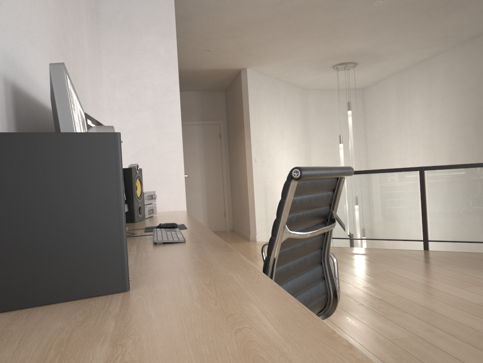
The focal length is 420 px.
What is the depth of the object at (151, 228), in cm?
207.5
